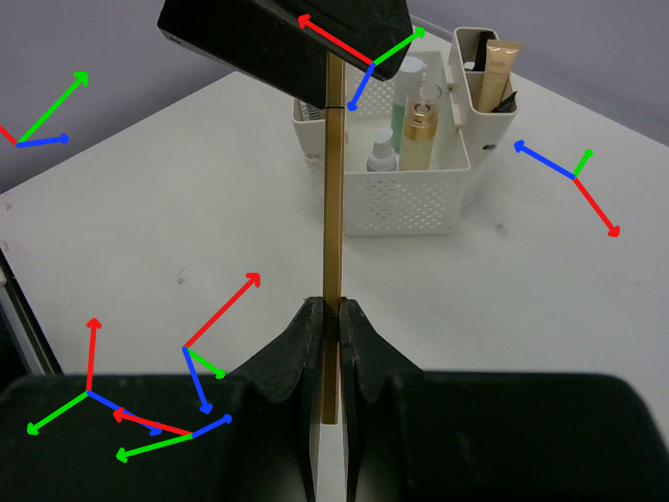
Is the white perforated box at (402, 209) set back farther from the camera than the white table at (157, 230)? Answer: No.
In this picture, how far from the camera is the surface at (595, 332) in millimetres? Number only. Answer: 383
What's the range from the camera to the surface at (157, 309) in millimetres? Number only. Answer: 425
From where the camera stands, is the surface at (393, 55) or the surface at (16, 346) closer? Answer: surface at (393, 55)
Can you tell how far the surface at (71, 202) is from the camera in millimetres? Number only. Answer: 519
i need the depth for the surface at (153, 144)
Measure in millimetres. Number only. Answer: 573
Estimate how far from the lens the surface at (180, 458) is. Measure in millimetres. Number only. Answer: 33
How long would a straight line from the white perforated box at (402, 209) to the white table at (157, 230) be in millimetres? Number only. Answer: 286
